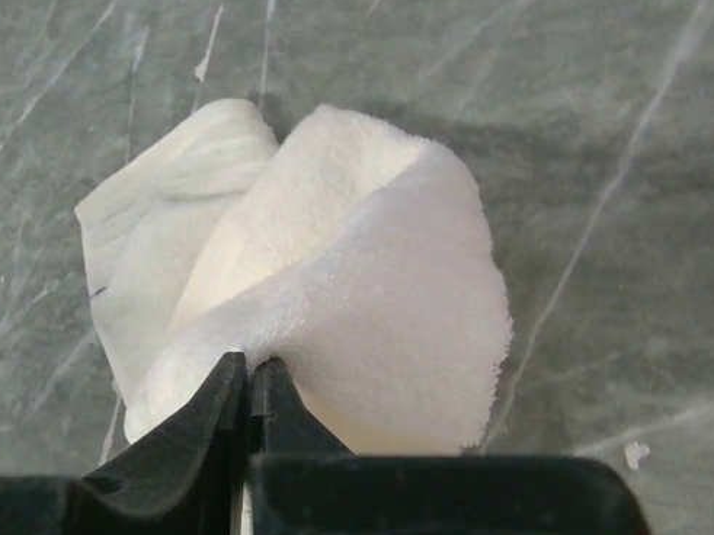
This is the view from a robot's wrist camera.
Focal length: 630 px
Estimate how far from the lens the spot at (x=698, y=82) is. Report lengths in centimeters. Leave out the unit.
27.4
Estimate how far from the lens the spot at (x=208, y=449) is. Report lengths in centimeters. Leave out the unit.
8.4
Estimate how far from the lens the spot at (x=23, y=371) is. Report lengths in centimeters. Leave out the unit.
38.4
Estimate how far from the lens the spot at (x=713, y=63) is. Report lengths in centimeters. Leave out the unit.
27.3
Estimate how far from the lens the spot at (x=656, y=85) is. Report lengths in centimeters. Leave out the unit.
27.9
